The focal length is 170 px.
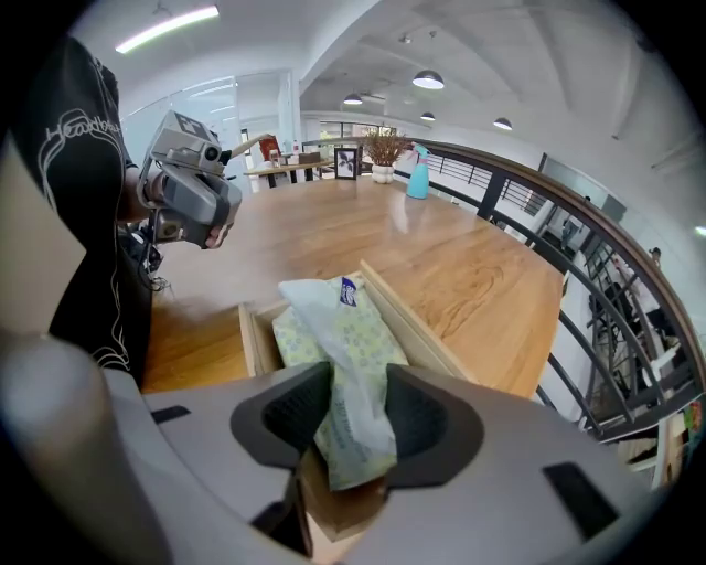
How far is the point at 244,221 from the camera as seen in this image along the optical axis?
1.695ft

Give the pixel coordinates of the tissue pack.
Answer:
(343, 343)

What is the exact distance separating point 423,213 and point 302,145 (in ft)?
13.238

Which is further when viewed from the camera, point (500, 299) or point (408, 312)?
point (500, 299)

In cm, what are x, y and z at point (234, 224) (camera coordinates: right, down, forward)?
(-42.9, -20.4, 50.1)

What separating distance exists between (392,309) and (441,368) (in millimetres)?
69

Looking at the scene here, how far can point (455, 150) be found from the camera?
2.364 feet

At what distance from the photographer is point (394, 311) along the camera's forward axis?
15.7cm

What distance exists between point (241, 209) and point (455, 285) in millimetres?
833

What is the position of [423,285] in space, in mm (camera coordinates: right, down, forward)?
(135, 7, 315)

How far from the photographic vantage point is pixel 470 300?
290 millimetres

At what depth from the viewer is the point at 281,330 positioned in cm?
14.0

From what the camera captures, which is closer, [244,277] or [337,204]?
[244,277]

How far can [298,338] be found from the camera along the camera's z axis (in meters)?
0.138

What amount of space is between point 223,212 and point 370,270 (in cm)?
16.5

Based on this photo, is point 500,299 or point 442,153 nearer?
point 500,299

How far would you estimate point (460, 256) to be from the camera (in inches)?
15.42

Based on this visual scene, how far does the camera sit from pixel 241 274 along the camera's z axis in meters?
0.321
